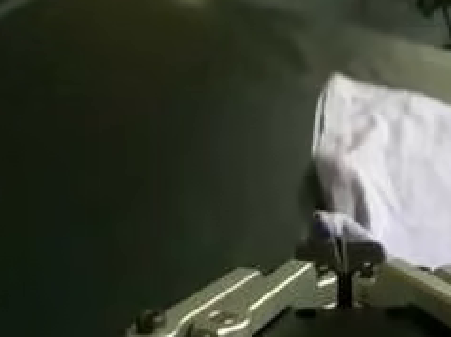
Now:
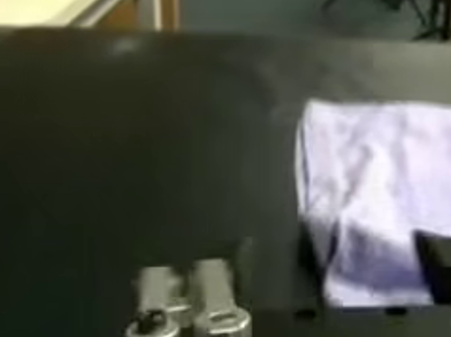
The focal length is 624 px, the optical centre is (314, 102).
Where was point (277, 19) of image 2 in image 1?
[312, 1]
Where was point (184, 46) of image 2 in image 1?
[240, 9]
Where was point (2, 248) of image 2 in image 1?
[89, 130]
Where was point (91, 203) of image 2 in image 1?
[156, 113]
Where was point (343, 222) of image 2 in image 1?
[344, 165]
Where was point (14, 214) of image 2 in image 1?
[98, 108]
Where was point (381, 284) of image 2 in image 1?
[362, 213]
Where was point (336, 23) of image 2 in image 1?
[367, 17]
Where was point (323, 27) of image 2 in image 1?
[354, 18]
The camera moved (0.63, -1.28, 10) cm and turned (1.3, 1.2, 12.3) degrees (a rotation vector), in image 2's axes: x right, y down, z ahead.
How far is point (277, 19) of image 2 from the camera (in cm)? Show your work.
Match in image 1: (312, 1)
Lens distortion: small
Without the rotation = (312, 1) rotated by (-1.3, -1.2, -12.3) degrees = (279, 19)
Disparity in x = 279 − 277 = 2 px, too small to triangulate
Depth ≈ 315.2 cm
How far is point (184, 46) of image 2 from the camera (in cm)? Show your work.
Match in image 1: (240, 9)
Lens distortion: small
Without the rotation = (240, 9) rotated by (-1.3, -1.2, -12.3) degrees = (210, 42)
Disparity in x = 210 − 184 = 26 px
Pixels from centre = 210 − 314 = -104 px
Depth = (focal length × move right − pixels from centre × move ahead) ÷ disparity = (624 × 0.63 − (-104) × 10) ÷ 26 = (393.12 − (-1040)) ÷ 26 = 1433.12 ÷ 26 = 55.1 cm
